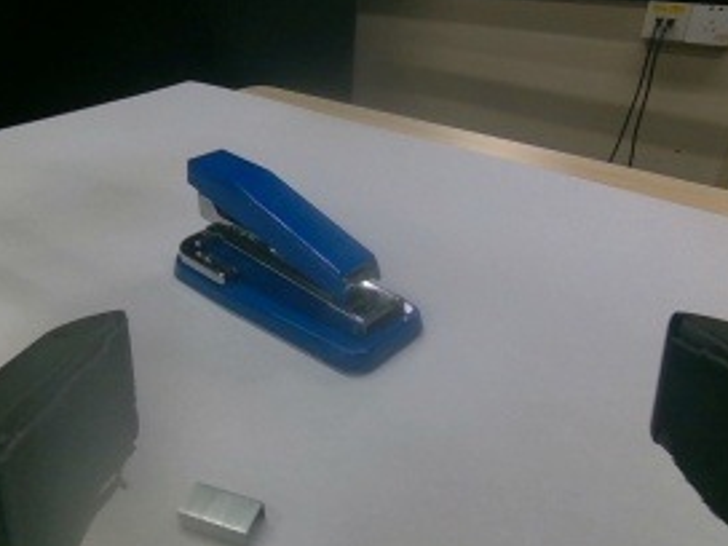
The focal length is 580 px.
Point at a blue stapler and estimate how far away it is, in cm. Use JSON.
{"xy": [274, 263], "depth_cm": 27.1}
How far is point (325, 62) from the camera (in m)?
1.39
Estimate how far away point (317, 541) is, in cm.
17.7
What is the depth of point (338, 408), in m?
0.23
